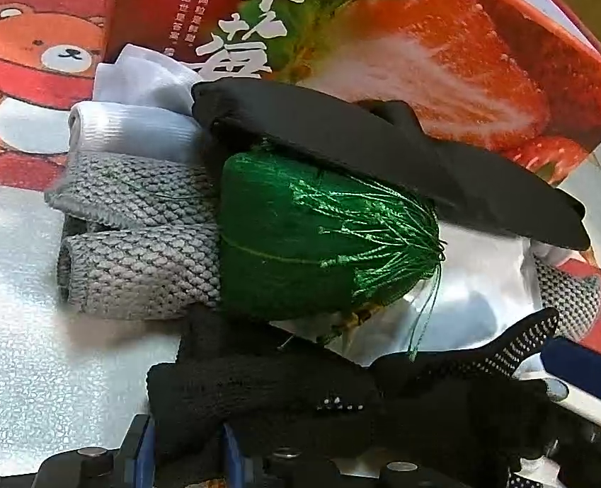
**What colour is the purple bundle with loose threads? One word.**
Green

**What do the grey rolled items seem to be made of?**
They seem to be made of knitted fabric.

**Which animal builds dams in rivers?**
The beaver

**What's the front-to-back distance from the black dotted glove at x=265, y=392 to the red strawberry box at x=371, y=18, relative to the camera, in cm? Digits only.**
7.1

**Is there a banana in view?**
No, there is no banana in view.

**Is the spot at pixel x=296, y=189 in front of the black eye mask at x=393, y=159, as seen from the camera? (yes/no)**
yes

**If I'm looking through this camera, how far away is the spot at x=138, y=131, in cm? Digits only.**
17.8

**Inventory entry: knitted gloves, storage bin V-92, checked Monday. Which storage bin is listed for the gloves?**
Bin V-92

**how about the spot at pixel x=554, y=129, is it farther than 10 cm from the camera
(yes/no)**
yes

